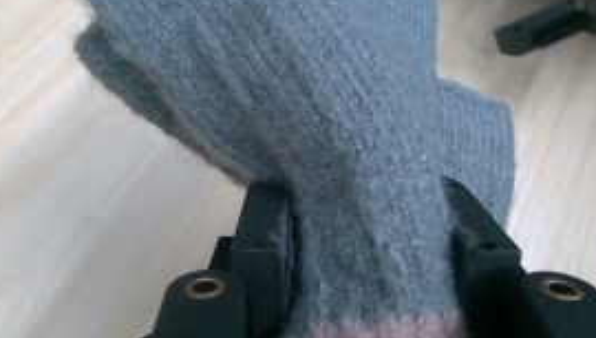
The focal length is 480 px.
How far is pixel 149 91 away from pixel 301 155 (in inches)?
1.35

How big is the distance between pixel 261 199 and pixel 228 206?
0.13 meters

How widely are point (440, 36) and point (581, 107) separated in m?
0.10

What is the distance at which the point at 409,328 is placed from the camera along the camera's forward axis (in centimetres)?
7.6

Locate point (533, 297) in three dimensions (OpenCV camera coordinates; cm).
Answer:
(3.5, 1.9, 6.9)

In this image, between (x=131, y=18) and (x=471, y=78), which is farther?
(x=471, y=78)

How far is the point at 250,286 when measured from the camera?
7.8 cm

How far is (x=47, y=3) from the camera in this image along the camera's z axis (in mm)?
242

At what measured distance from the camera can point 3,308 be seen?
0.599 ft

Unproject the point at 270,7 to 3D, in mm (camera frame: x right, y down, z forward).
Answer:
(-5, -29, 86)

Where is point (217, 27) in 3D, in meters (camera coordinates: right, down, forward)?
(-0.015, -0.026, 0.088)

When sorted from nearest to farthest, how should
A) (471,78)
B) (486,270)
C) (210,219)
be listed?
(486,270), (210,219), (471,78)

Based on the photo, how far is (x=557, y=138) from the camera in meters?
0.28

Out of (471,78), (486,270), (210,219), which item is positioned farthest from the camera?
(471,78)

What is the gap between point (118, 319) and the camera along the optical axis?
189mm

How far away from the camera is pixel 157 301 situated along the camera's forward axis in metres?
0.20

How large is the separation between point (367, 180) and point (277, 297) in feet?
0.08

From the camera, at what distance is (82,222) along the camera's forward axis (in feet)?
0.66

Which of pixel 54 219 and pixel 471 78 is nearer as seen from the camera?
pixel 54 219

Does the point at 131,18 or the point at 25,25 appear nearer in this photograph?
the point at 131,18

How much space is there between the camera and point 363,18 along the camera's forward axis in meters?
0.09
